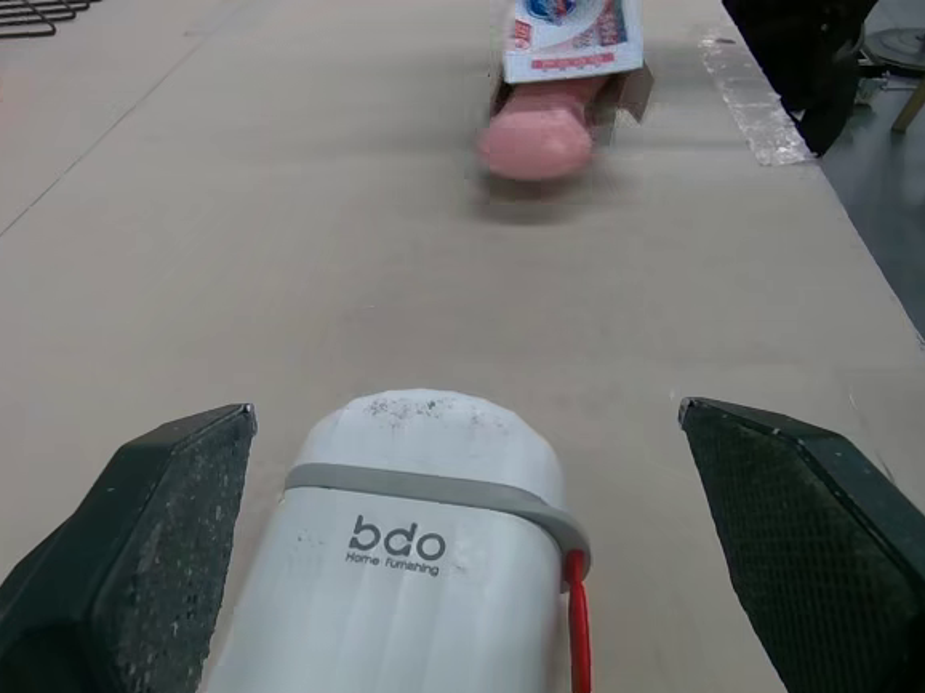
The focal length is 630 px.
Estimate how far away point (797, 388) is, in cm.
19.8
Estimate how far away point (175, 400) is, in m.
0.210
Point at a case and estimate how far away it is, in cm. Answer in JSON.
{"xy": [399, 608], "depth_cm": 11.3}
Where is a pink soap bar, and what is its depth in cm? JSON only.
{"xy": [535, 135], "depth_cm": 27.1}
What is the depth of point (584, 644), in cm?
12.6
